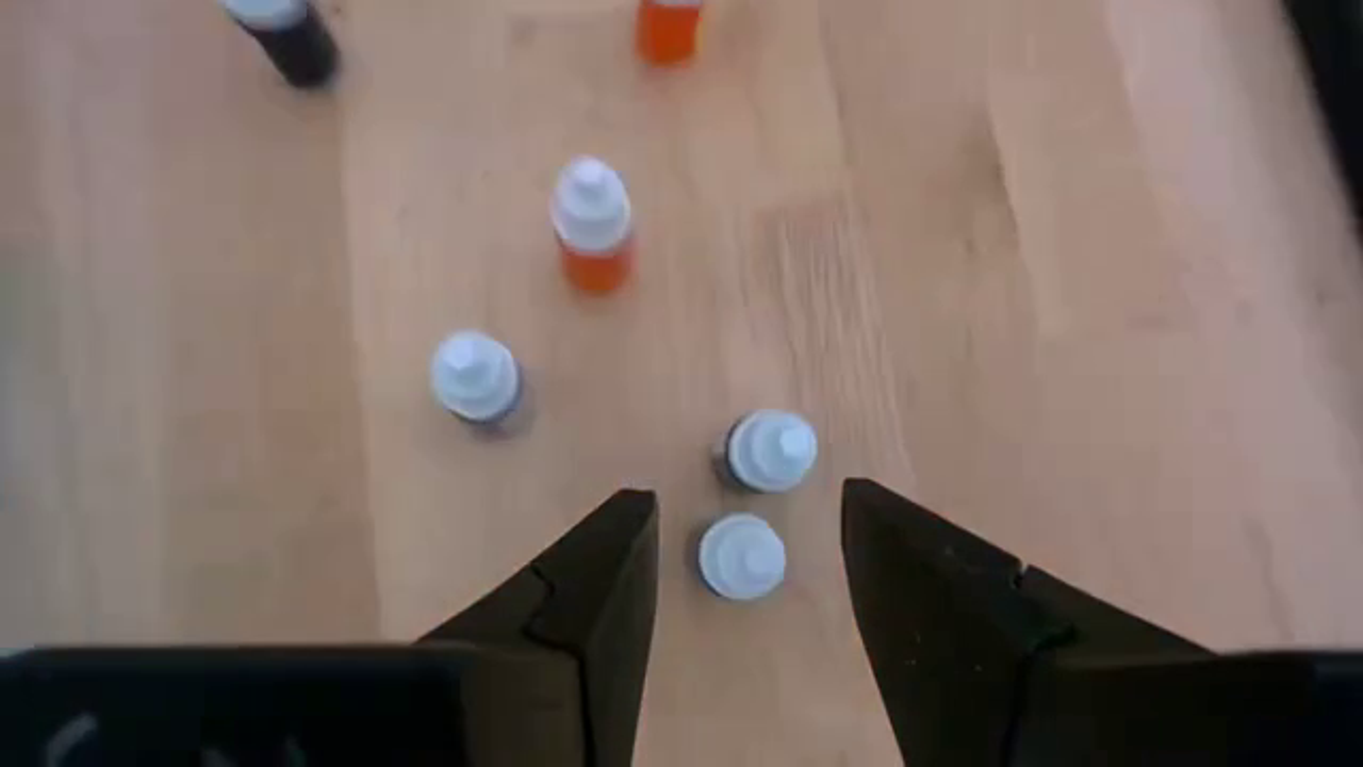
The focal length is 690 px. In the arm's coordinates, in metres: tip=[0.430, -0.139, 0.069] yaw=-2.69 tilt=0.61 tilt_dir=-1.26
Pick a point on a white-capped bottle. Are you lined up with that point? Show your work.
White-capped bottle: at (742, 557)
Where the gripper would land if lowered vertically: (719, 517)
Offset right in the picture: about 0.004 m
Offset up in the picture: about -0.008 m
Picture right, in the arm's axes = (cos(yaw), sin(yaw)) = (cos(-2.69), sin(-2.69)) = (-0.900, -0.436)
Picture up, in the arm's axes = (-sin(yaw), cos(yaw)) = (0.436, -0.900)
Move = offset right * picture right + offset up * picture up = 0.004 * (-0.900, -0.436) + (-0.008) * (0.436, -0.900) = (-0.007, 0.005) m
Target = tip + move = (0.430, -0.139) + (-0.007, 0.005) = (0.423, -0.134) m
Distance to move = sqrt((-0.007)^2 + 0.005^2) = 0.009 m
Lined up (within 0.02 m)? 0.009 < 0.02, so yes
